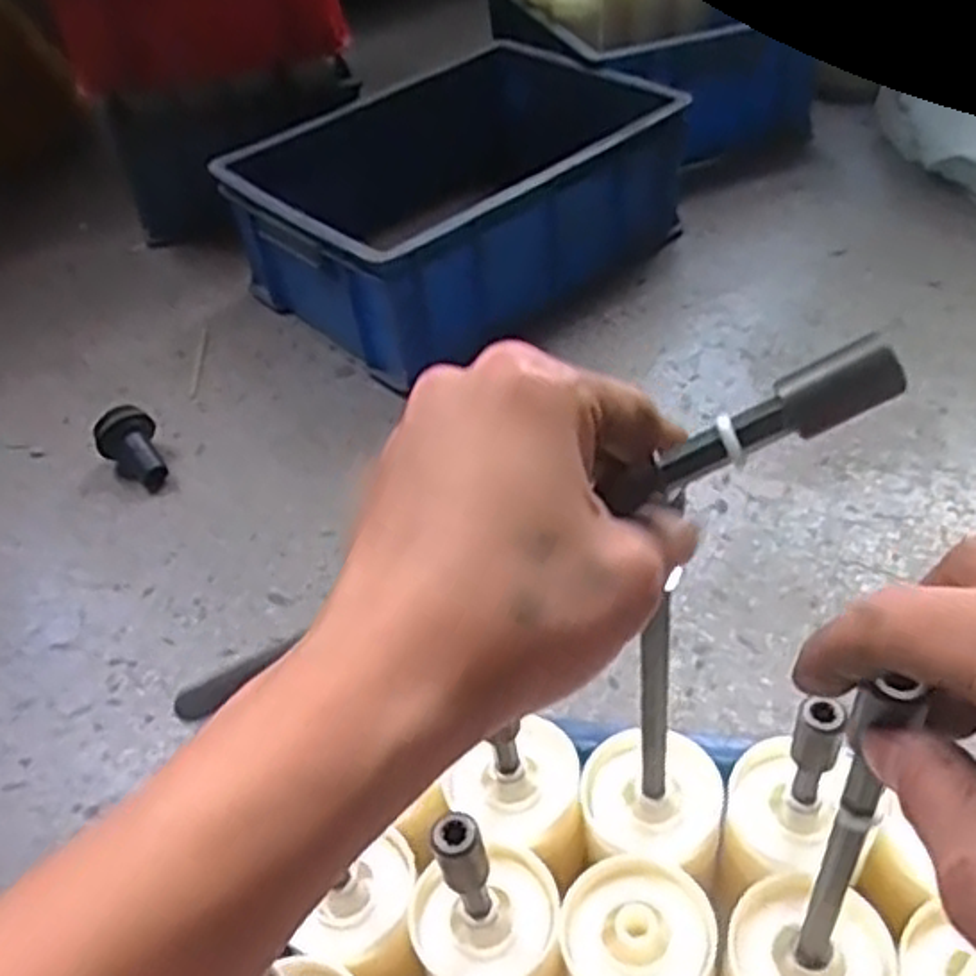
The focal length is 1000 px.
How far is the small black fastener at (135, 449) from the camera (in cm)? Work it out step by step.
Edges: (102, 415), (166, 482)
True size ≈ 8.1 cm
Size in pixels = √((166 − 102)² + (482 − 415)²) = 93 px
Distance from the camera = focal length × true size / size in pixels = 1000 × 8.1 / 93 = 87.1 cm
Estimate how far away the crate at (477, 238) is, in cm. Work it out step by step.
Edges: (252, 288), (689, 105)
True size ≈ 49.5 cm
Size in pixels = √((689 − 252)² + (288 − 105)²) = 474 px
Distance from the camera = focal length × true size / size in pixels = 1000 × 49.5 / 474 = 104.4 cm
